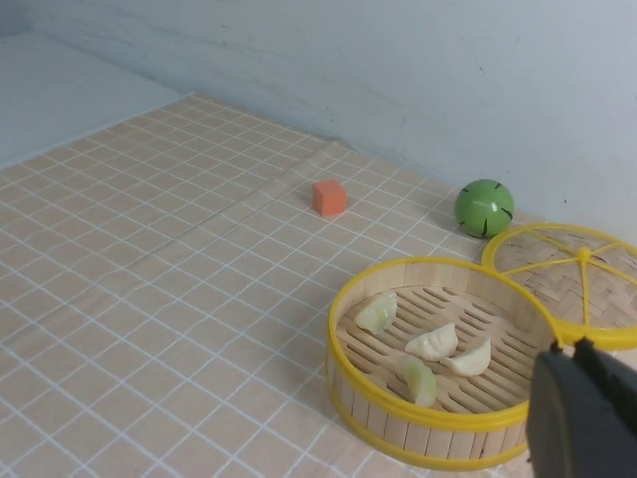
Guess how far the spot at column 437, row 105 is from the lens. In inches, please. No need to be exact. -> approximately 34 in
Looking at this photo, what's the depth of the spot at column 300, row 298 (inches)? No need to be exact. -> approximately 27 in
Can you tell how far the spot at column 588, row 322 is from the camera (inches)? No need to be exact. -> approximately 25 in
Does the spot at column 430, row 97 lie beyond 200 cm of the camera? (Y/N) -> N
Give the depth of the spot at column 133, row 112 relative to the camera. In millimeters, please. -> approximately 1109 mm
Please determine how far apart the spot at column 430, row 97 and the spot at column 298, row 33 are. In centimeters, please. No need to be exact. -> approximately 25 cm
